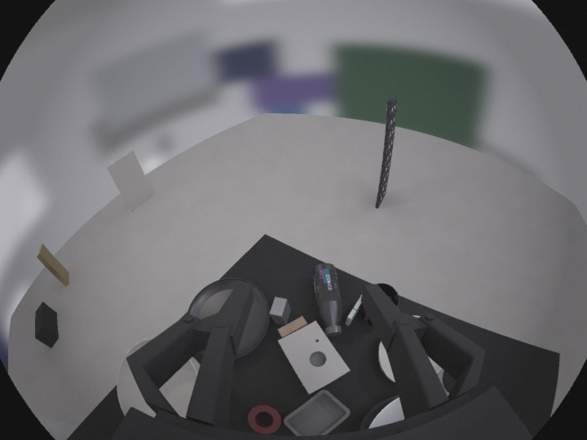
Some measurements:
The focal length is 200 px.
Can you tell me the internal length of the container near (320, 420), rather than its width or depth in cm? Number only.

8

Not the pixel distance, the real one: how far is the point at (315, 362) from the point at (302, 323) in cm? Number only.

8

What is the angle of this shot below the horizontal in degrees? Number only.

42

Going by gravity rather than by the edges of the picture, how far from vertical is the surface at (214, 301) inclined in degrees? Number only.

90

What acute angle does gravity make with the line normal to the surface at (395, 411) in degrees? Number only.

0

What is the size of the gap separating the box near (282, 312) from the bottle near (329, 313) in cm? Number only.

5

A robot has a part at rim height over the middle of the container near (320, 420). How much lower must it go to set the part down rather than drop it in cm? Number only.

2

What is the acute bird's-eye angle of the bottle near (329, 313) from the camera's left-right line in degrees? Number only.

88

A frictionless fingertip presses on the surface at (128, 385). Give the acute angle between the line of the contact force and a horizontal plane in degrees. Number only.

10

